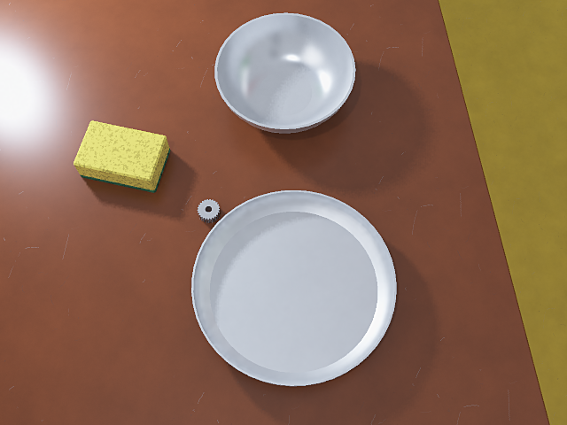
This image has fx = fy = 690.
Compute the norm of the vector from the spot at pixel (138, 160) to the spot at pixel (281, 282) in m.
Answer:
0.22 metres
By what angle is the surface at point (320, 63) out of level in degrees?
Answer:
41°
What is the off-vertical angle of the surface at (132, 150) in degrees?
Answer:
90°
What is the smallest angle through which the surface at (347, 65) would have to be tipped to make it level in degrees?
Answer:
70°
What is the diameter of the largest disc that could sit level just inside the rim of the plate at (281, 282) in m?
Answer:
0.22 metres
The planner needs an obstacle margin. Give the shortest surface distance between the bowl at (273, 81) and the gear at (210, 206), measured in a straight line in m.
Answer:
0.10 metres
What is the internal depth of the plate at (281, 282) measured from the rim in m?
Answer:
0.02 metres
